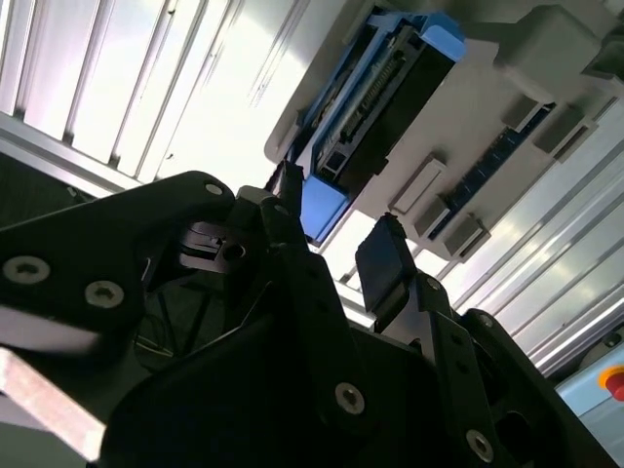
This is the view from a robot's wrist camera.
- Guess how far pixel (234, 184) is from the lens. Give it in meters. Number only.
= 0.343
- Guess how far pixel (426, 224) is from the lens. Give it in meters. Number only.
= 0.329
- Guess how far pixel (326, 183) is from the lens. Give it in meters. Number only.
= 0.168
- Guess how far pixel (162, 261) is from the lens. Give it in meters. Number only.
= 0.096
